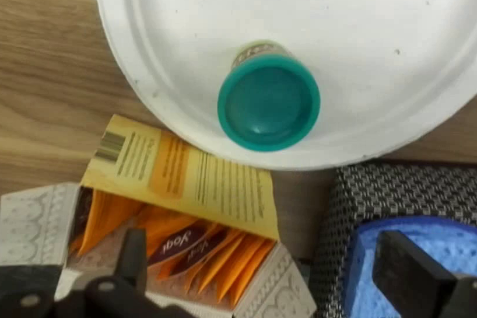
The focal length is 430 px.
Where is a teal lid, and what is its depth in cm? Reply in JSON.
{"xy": [269, 95], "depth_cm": 21.1}
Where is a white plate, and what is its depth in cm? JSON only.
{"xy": [403, 38], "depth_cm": 23.8}
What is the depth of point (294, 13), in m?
0.236
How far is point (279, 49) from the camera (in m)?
0.225
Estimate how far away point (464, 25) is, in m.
0.222
